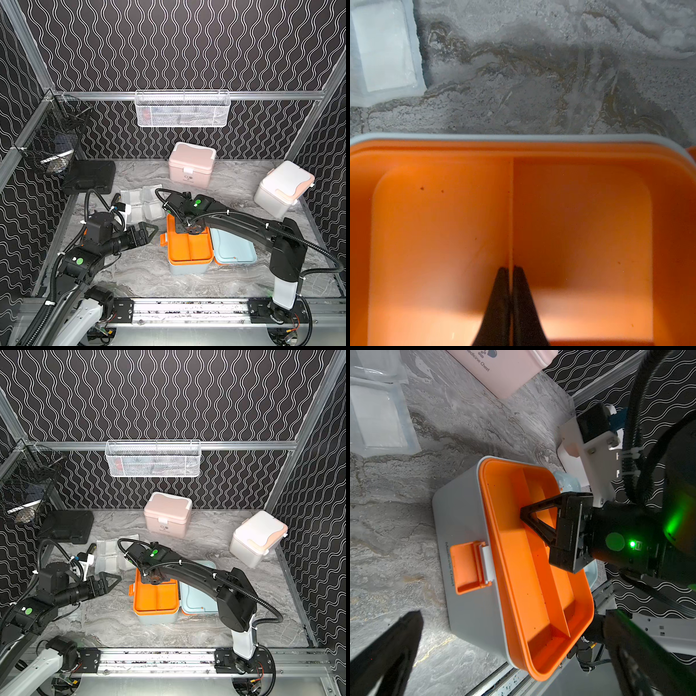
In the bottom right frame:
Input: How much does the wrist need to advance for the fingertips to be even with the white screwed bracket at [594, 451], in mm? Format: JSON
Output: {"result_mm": 143}
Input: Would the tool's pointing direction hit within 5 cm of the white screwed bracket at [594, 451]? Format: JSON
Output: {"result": false}
